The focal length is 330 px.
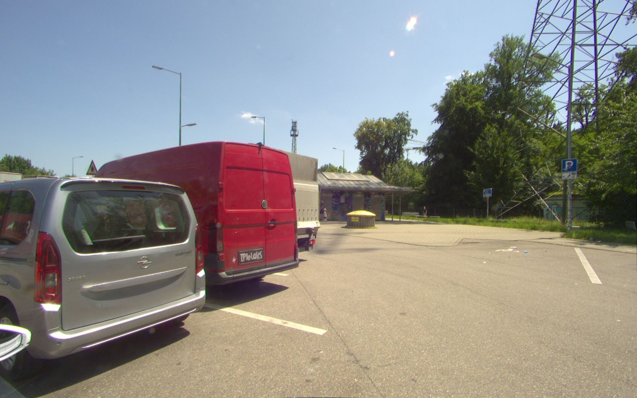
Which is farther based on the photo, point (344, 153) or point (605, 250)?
point (344, 153)

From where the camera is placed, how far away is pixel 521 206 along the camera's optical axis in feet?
157

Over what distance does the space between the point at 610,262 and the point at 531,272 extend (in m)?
3.50

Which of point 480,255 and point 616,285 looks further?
point 480,255

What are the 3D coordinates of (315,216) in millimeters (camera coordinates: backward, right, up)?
(-9488, -90, -305)

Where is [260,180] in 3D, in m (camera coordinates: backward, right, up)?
(-5.52, -0.99, 0.40)

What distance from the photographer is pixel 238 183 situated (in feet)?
16.9

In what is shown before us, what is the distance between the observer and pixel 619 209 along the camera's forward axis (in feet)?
82.3

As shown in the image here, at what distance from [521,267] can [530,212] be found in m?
49.8

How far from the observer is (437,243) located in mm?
13908

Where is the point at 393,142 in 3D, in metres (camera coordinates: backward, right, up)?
(-69.21, 15.86, 12.83)

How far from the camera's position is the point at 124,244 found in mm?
3132

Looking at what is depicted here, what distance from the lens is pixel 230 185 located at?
503 centimetres

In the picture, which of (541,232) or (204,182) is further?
(541,232)

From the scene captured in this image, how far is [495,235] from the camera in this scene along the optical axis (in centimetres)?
1695

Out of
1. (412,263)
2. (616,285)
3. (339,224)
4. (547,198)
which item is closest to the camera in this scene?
(616,285)

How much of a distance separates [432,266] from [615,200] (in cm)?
2592

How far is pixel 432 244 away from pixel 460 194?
1521 inches

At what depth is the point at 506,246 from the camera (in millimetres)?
12584

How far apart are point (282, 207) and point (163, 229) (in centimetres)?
213

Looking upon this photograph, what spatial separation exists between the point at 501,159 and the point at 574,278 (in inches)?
1066

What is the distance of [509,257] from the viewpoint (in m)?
9.92

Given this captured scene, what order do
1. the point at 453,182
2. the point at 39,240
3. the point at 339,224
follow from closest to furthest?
1. the point at 39,240
2. the point at 339,224
3. the point at 453,182
